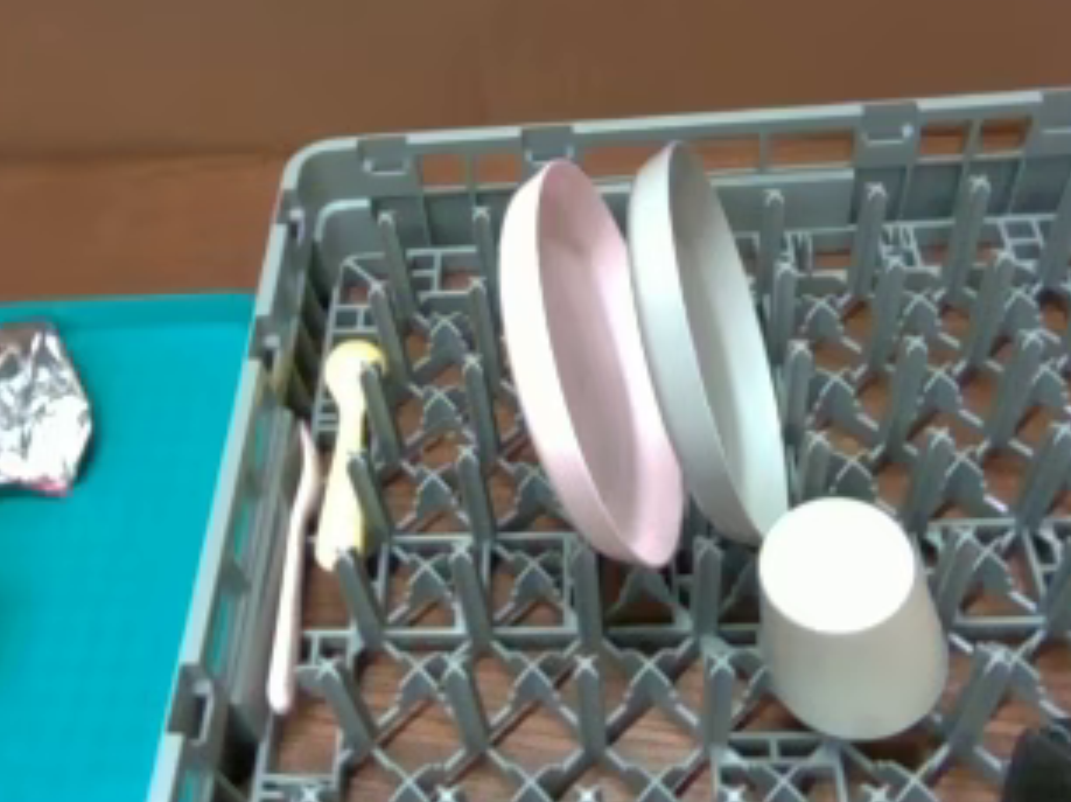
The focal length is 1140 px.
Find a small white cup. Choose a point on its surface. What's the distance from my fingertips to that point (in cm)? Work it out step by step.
Where the fingertips would meet: at (466, 776), depth ≈ 9.5 cm
Small white cup: at (848, 614), depth ≈ 41.5 cm
Ahead = object depth − fingertip depth = 41.5 − 9.5 = 32.0 cm
Right of the fingertips ≈ 13.9 cm
Down from the fingertips ≈ 5.9 cm
Distance = √(ahead² + right² + down²) = √(32.0² + 13.9² + 5.9²) = 35.4 cm
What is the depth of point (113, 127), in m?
0.827
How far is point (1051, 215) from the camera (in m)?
0.658
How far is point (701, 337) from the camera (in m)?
0.515
